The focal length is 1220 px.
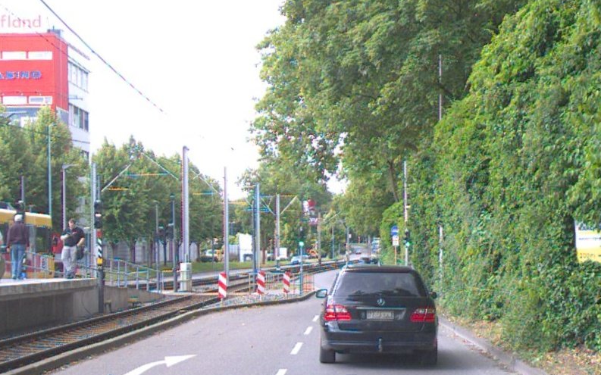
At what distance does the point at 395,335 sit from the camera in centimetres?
1711

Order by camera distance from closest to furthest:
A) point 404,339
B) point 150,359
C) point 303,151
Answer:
point 404,339 < point 150,359 < point 303,151

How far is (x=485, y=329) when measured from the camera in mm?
25132

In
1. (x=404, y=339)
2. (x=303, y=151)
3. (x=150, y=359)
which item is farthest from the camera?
(x=303, y=151)

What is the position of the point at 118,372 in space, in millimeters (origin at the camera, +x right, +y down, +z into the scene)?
(-2521, 2454, 17135)

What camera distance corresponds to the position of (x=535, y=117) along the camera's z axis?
17072 millimetres

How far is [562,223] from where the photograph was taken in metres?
17.3

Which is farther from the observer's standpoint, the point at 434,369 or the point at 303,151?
the point at 303,151

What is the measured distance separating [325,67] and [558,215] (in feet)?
59.1

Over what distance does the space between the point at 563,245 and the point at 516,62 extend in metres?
2.73

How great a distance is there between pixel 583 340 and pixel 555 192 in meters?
2.32

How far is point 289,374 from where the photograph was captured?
16.9 m

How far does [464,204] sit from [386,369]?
9904 mm

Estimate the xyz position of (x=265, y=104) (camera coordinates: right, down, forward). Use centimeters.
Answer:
(-138, -321, 5035)

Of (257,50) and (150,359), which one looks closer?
(150,359)

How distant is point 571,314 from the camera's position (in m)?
17.2

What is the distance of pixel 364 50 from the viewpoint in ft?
109

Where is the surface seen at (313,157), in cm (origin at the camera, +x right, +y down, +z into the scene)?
(54, -112, 4920)

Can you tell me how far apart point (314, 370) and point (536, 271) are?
12.1 feet

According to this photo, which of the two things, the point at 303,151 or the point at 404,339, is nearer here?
the point at 404,339

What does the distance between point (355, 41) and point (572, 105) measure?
16.1 meters

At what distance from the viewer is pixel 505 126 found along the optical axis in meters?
19.1

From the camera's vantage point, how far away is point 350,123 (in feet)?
148
